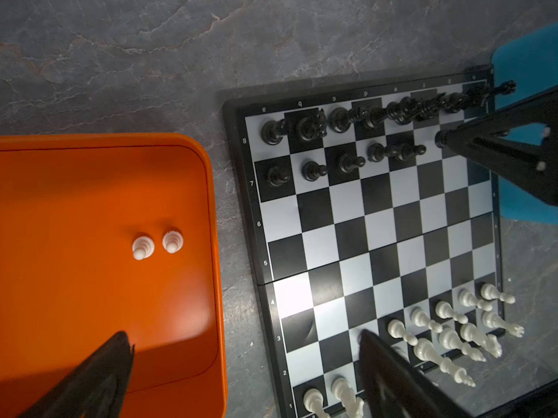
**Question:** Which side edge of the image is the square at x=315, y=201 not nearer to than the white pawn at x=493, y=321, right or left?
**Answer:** Right

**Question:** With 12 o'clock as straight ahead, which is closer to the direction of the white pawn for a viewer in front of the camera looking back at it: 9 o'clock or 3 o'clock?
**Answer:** 9 o'clock

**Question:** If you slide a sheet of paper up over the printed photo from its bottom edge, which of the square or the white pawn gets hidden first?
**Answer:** The white pawn

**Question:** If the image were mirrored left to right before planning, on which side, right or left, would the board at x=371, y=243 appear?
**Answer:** Left

